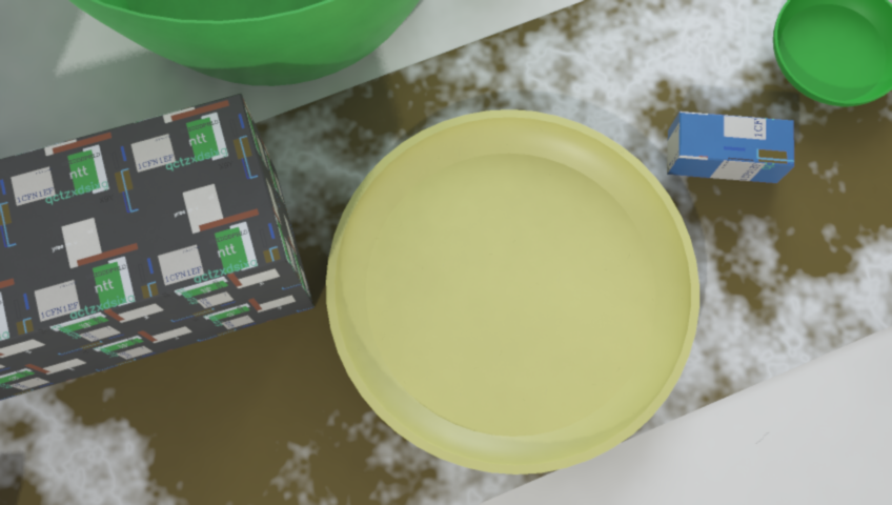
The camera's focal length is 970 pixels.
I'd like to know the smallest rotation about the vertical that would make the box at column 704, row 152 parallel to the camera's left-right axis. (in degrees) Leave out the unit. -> 5
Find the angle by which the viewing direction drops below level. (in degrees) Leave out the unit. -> 75
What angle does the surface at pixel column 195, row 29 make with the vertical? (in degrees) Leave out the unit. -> 7
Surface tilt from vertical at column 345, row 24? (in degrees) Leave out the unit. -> 11
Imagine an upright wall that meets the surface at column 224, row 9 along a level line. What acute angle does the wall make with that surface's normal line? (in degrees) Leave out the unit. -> 0
